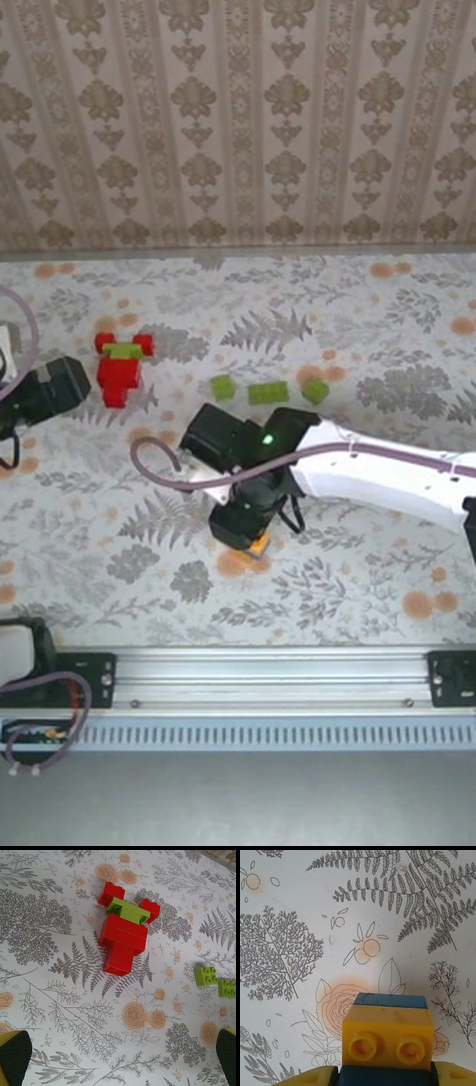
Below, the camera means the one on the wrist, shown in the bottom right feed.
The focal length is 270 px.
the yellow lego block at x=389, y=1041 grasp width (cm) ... 3.0
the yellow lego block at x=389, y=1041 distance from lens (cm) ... 8.8
